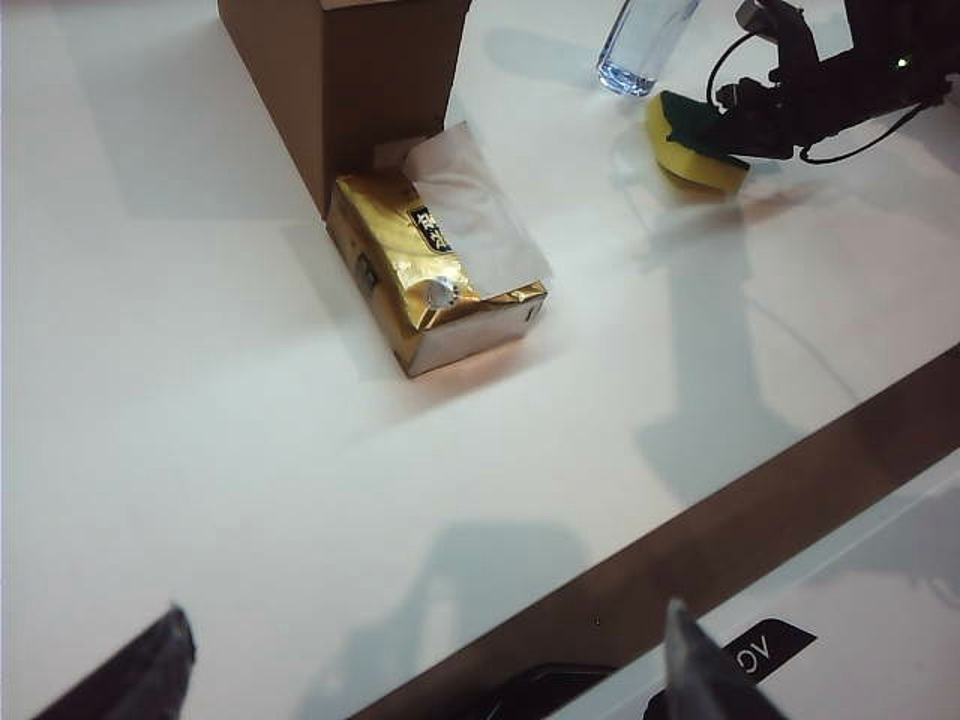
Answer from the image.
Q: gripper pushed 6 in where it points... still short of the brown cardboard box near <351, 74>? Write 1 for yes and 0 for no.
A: 1
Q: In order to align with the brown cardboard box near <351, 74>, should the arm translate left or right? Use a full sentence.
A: To grasp the brown cardboard box near <351, 74>, the jaws have to slide left.
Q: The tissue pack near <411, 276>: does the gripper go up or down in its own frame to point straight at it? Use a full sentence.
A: For pointing at the tissue pack near <411, 276>, the required vertical shift in the gripper's own frame is down.
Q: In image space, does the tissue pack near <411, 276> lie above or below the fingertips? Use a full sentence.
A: In the frame, the tissue pack near <411, 276> is above the fingertips.
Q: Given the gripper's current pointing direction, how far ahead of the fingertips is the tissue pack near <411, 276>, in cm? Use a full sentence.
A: Along the tool axis, the tissue pack near <411, 276> sits beyond the tool tip by 34 cm.
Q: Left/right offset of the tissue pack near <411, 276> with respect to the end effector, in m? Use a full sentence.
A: With respect to the gripper tips, the lateral displacement of the tissue pack near <411, 276> is 0.05 m left.
